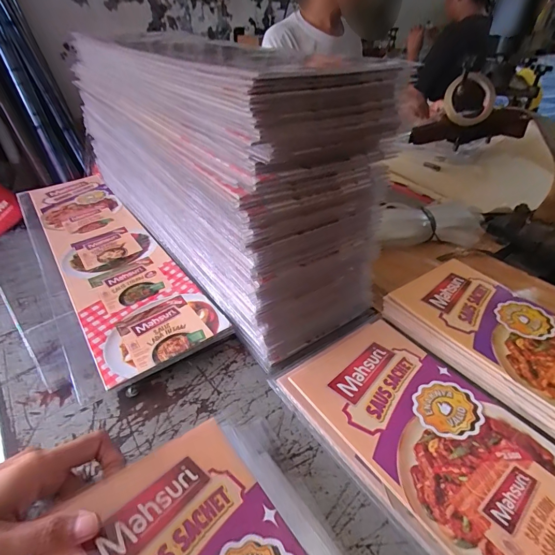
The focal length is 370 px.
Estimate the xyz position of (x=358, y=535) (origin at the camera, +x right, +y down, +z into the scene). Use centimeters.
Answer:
(5.4, 17.2, 24.7)

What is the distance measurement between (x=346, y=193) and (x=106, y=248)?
0.367 m

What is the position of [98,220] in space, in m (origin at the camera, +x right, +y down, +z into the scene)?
(-0.285, -0.091, 0.588)

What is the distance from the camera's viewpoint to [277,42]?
1034 millimetres

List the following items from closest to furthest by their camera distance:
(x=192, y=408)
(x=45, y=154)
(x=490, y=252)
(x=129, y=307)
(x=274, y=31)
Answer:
1. (x=192, y=408)
2. (x=129, y=307)
3. (x=490, y=252)
4. (x=274, y=31)
5. (x=45, y=154)

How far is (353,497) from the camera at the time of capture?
26.6 cm

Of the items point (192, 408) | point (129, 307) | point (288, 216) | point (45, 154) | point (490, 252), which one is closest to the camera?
point (288, 216)

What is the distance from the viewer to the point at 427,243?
0.524m

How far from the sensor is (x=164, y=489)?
23.7 centimetres

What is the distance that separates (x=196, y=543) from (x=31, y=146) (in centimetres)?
264.3

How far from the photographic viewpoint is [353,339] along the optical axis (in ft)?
1.229

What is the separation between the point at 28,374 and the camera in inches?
13.72

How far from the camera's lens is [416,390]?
326mm

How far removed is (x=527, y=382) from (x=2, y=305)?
1.782ft

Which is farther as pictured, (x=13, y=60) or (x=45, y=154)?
(x=45, y=154)

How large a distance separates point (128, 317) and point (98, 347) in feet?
0.152

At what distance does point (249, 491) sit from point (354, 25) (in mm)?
1362

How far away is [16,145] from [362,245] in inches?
98.19

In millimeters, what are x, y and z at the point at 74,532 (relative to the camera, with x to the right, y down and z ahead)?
(-109, 137, 198)

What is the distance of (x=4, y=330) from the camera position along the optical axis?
0.393m

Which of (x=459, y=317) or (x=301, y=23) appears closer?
(x=459, y=317)

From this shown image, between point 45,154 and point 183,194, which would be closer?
point 183,194

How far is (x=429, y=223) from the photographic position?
0.523 metres
